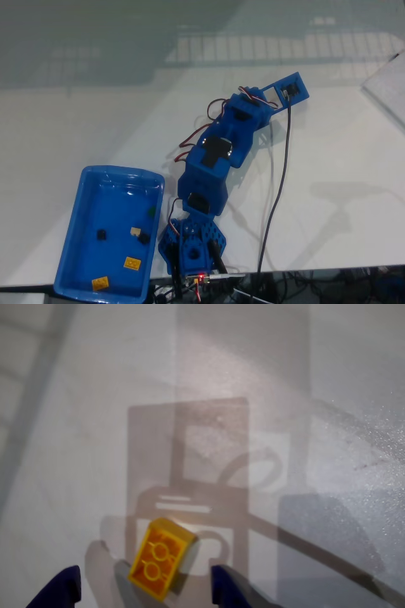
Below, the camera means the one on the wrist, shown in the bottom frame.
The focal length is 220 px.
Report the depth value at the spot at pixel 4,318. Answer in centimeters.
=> About 12.9 cm.
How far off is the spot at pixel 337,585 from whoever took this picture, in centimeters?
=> About 7.7 cm.
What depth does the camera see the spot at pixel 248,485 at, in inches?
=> About 3.4 in.
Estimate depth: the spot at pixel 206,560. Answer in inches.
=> About 3.6 in.
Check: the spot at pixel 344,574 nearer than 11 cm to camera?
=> Yes.
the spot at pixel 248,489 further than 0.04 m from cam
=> Yes.
